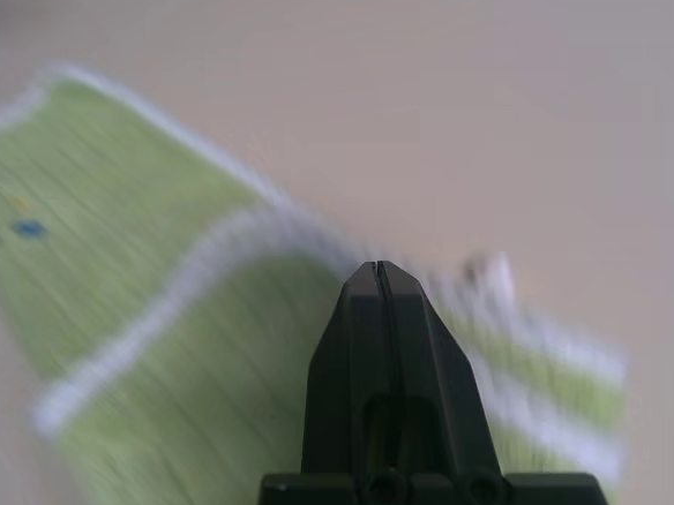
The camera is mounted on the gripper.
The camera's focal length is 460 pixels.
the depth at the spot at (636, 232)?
16cm

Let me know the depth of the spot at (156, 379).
17cm

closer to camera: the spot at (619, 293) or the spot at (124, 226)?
the spot at (619, 293)

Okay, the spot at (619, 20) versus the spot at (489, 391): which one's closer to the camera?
the spot at (489, 391)

